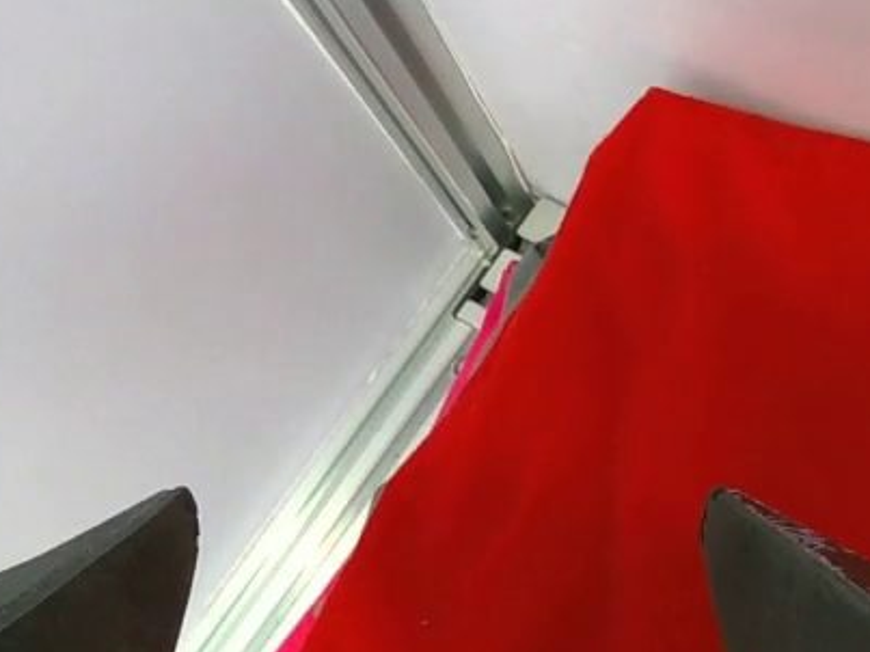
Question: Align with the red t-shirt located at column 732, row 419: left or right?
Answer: right

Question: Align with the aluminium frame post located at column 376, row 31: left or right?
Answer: left

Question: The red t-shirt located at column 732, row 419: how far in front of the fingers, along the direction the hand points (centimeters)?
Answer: 5.4 cm

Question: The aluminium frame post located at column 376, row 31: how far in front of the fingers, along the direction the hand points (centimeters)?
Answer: 21.0 cm

